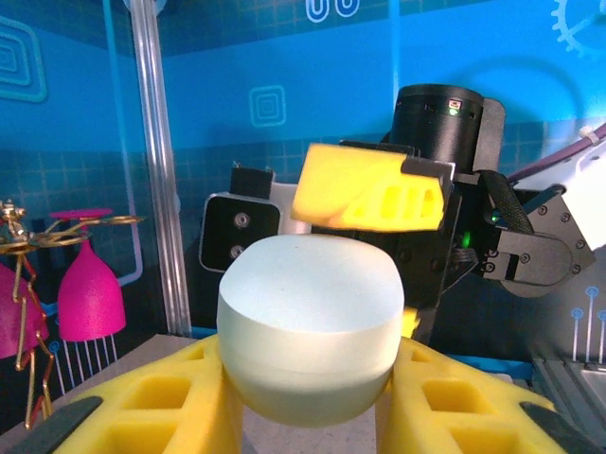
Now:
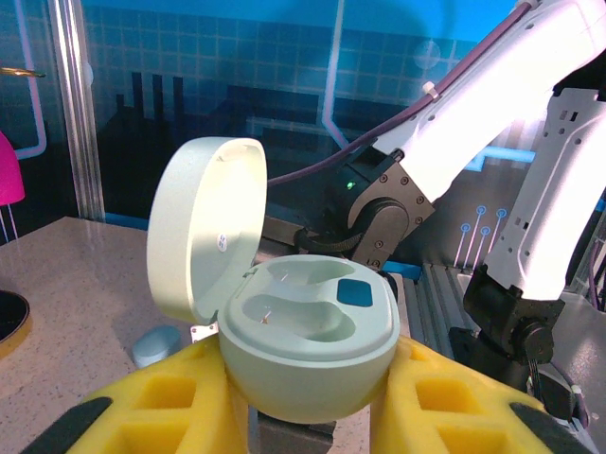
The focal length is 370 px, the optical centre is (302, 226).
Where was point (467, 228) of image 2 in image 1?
[579, 314]
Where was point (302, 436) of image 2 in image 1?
out of view
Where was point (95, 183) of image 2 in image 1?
[182, 300]
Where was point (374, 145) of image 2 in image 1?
moved
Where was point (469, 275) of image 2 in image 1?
[597, 371]
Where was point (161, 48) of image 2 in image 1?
hidden
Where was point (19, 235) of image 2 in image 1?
[118, 358]
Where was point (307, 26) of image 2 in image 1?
[366, 135]
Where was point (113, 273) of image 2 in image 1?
hidden
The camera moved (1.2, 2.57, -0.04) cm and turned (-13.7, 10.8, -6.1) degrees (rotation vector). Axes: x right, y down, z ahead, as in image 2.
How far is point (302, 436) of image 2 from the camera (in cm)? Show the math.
In image 1: out of view, so can't triangulate
Depth ≈ 27.1 cm
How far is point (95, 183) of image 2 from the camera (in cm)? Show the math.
In image 1: (182, 300)
Lens distortion: small
With the camera's turn undone = (182, 300) rotated by (13.7, -10.8, 6.1) degrees = (98, 195)
Parallax in y = 195 - 183 = 12 px
Pixels from centre = 195 - 226 = -31 px
Depth = (focal length * move down - pixels from centre * move ahead) / parallax = (370 * 2.57 - (-31) * (-0.04)) / 12 = (950.9 - 1.24) / 12 = 949.66 / 12 = 79.1 cm
